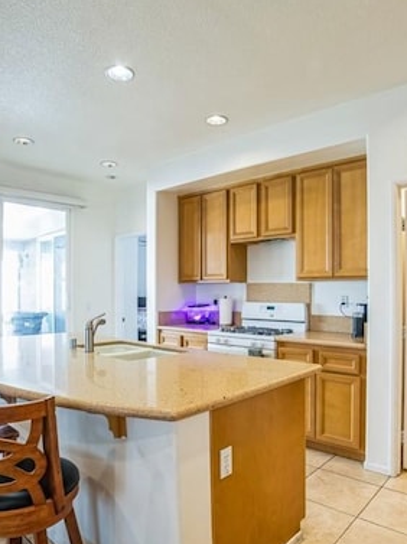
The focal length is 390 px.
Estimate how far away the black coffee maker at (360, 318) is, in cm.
323.2
